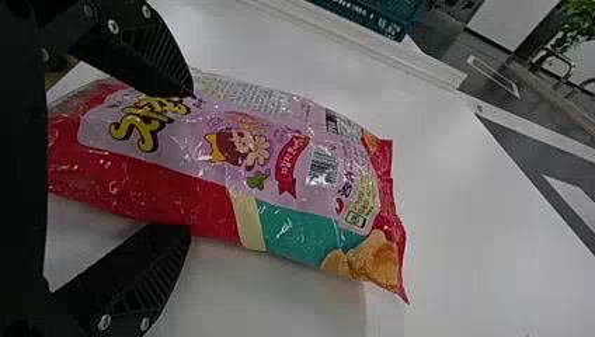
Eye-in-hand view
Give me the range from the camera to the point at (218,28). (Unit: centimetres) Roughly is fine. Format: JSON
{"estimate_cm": 43}

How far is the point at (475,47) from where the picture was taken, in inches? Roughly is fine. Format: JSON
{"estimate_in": 283}

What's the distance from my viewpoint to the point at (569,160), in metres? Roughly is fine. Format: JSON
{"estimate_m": 3.54}

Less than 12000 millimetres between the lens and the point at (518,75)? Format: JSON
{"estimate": true}

